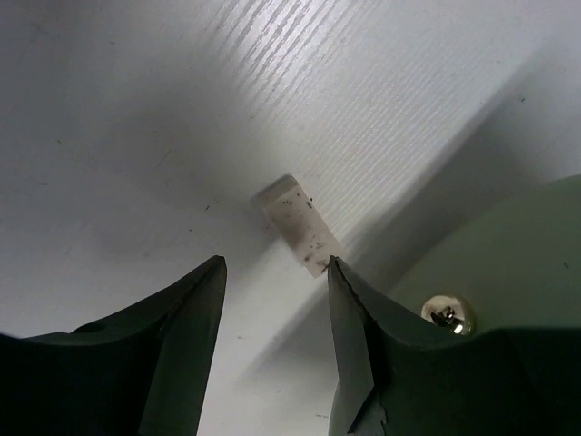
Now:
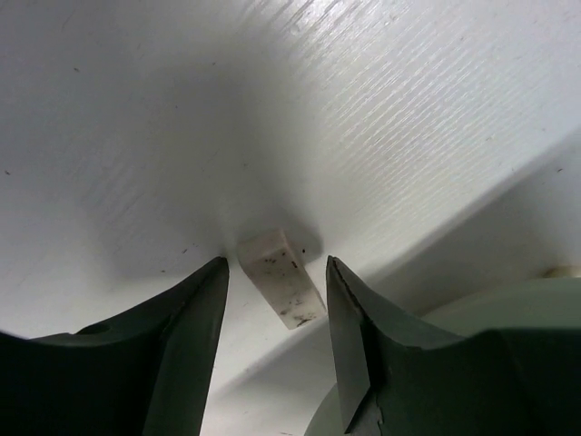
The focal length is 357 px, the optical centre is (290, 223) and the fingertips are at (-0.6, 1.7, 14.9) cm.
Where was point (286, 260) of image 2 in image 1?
[301, 201]
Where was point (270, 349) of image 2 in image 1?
[297, 309]
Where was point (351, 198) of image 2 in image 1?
[346, 142]
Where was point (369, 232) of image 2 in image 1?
[366, 175]
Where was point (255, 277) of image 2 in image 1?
[276, 221]
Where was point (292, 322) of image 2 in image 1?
[316, 269]
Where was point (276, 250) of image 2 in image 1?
[291, 191]
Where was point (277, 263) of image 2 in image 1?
[294, 205]
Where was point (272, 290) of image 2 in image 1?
[293, 234]
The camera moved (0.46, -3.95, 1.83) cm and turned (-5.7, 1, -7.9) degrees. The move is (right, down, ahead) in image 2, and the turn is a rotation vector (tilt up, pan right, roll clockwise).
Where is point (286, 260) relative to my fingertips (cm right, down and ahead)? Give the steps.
Match in image 1: (301, 201)
Lens distortion: small
With the camera's turn undone = (301, 201) rotated by (5.7, -1, 7.9) degrees = (300, 166)
Disparity in y = 166 - 260 = -94 px
Pixels from centre = 166 - 223 = -57 px
Depth = (focal length * move down - pixels from centre * move ahead) / disparity = (357 * (-3.95) - (-57) * 1.83) / (-94) = (-1410.15 - (-104.31)) / (-94) = -1305.84 / (-94) = 13.9 cm
Right of the camera = (x - centre x) * depth / focal length = (286 - 290) * 13.9 / 357 = -0.2 cm
Down from the camera = (y - centre y) * depth / focal length = (260 - 223) * 13.9 / 357 = 1.4 cm
From the fingertips = (right, down, depth) - fingertips = (-0.2, 1.4, 13.9) - (-0.6, 1.7, 14.9) = (0.4, -0.3, -1.0) cm
Between the fingers? yes
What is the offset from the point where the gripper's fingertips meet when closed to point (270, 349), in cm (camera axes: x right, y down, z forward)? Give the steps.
Match in image 1: (297, 309)
Lens distortion: small
With the camera's turn undone = (297, 309) rotated by (5.7, -1, 7.9) degrees = (281, 272)
Disparity in y = 272 - 349 = -77 px
Pixels from centre = 272 - 223 = 49 px
Depth = (focal length * move down - pixels from centre * move ahead) / disparity = (357 * (-3.95) - 49 * 1.83) / (-77) = (-1410.15 - 89.67) / (-77) = -1499.82 / (-77) = 19.5 cm
Right of the camera = (x - centre x) * depth / focal length = (270 - 290) * 19.5 / 357 = -1.1 cm
Down from the camera = (y - centre y) * depth / focal length = (349 - 223) * 19.5 / 357 = 6.9 cm
From the fingertips = (right, down, depth) - fingertips = (-1.1, 6.9, 19.5) - (-0.6, 1.7, 14.9) = (-0.5, 5.2, 4.6) cm
Between the fingers? no
